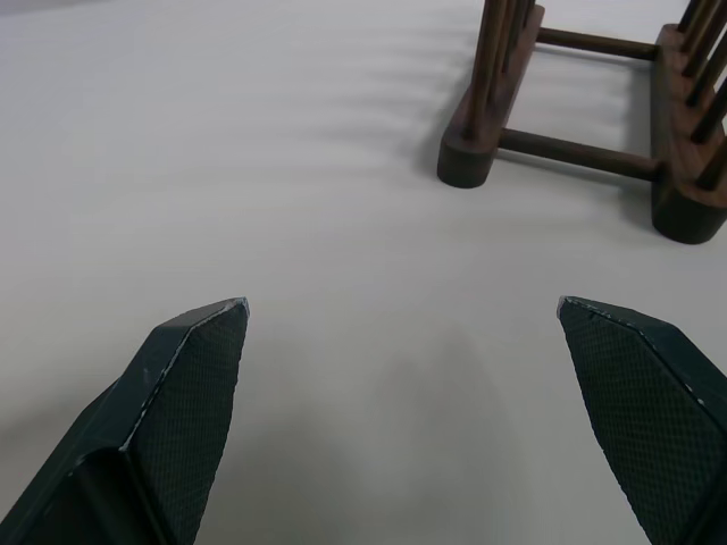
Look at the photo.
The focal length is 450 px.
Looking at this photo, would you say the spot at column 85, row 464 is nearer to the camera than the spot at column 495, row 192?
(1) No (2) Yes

2

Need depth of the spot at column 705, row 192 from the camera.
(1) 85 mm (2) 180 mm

2

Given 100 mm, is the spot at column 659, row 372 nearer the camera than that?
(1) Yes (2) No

1

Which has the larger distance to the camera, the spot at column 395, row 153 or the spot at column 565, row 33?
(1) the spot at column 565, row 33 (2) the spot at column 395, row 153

1

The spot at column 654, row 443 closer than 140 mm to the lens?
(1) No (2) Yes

2

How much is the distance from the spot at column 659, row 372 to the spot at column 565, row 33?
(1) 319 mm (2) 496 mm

1

